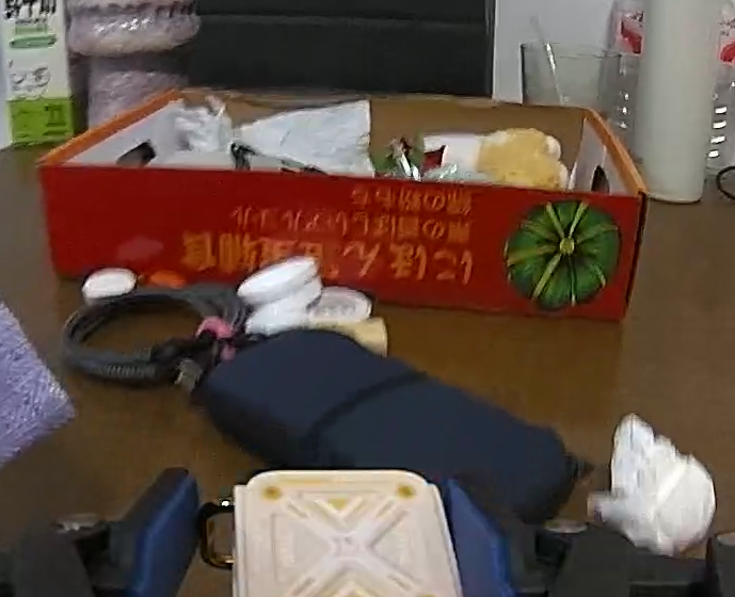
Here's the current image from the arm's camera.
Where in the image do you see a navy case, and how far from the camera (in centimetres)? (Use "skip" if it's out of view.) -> (386, 417), 26.5 cm
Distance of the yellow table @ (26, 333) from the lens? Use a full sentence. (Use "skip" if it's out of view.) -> skip
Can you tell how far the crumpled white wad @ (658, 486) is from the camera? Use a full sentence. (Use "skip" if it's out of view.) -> The crumpled white wad @ (658, 486) lies at roughly 24.4 cm from the camera.
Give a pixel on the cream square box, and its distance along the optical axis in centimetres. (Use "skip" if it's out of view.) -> (344, 571), 11.9 cm
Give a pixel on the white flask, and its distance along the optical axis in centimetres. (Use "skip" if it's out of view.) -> (680, 53), 55.2 cm
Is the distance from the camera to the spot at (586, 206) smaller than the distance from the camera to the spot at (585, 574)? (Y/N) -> N
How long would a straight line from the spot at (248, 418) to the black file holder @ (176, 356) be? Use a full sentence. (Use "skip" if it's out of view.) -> skip
